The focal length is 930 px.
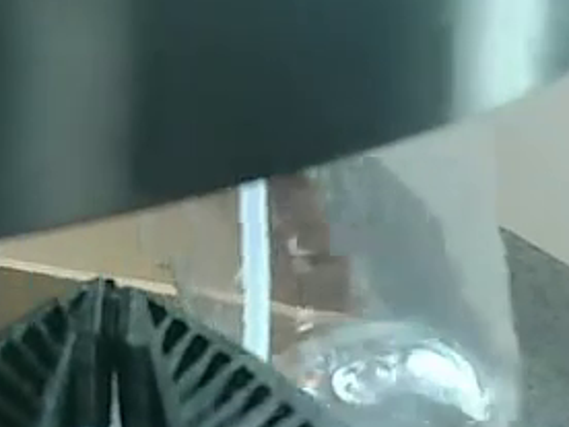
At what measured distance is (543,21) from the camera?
90 mm

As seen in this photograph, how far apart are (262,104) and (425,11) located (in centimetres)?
1.8

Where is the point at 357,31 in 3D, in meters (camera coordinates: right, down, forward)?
(0.006, -0.014, 0.074)

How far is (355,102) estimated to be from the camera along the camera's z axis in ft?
0.250

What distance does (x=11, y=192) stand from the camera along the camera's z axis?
0.064 m

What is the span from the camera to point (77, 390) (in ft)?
0.369

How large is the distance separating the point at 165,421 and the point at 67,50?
0.177ft

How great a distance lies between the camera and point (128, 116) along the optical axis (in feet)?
0.213

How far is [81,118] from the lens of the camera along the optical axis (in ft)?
0.208

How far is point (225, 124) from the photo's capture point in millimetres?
70

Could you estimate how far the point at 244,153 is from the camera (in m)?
0.071

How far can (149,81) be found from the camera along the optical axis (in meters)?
0.065

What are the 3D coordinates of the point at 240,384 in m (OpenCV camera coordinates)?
(-0.005, 0.019, 0.109)

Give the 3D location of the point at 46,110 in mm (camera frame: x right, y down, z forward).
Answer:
(-16, -7, 62)

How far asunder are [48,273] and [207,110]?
23.1 centimetres

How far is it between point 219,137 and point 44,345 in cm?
5.4
